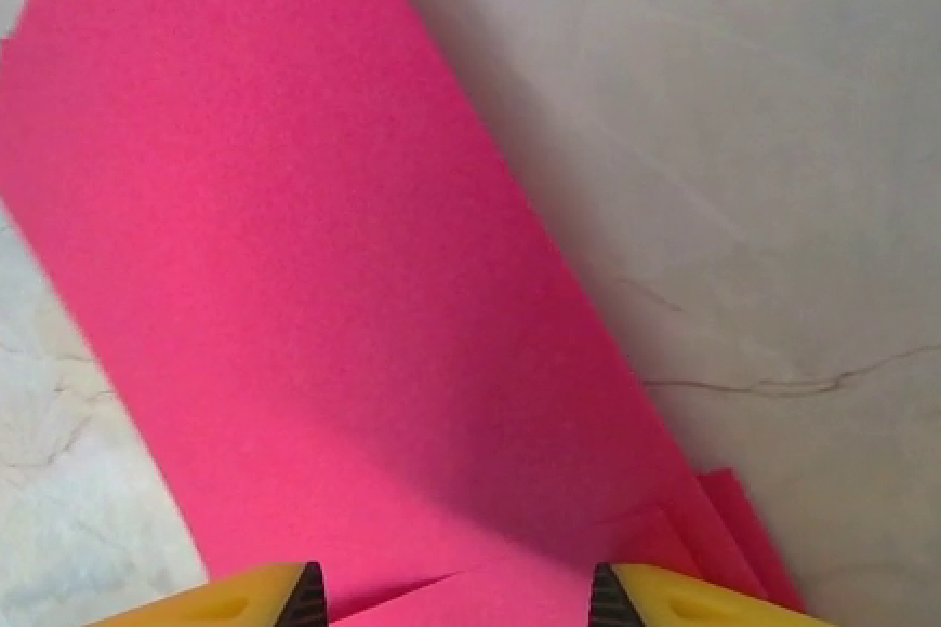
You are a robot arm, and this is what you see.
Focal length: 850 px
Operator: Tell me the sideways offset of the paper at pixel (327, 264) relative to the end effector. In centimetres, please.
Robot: 1.7 centimetres left
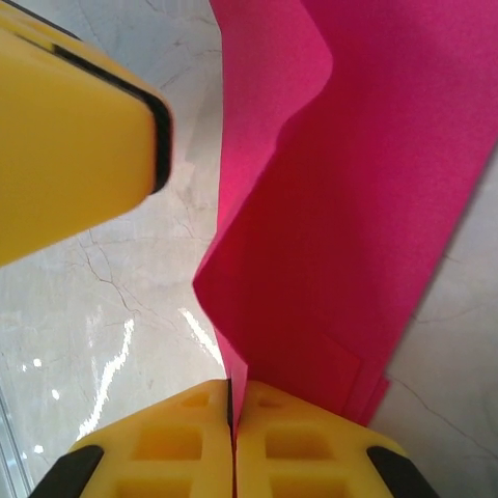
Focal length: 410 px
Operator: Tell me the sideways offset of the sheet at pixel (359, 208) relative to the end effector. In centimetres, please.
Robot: 2.1 centimetres right
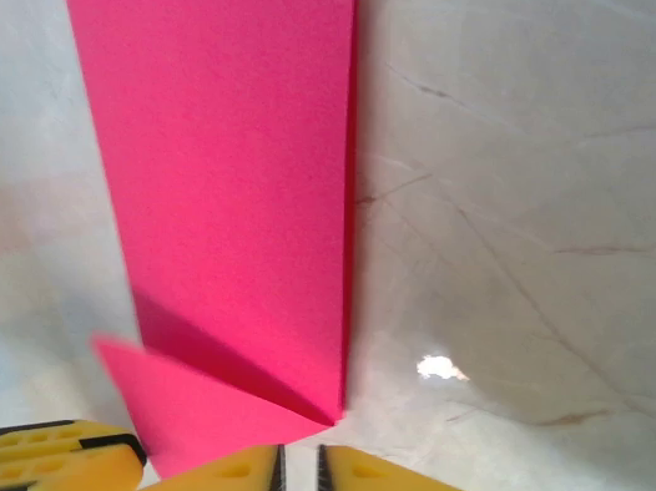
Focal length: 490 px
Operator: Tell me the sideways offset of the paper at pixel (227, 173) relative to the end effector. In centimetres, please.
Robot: 1.8 centimetres left
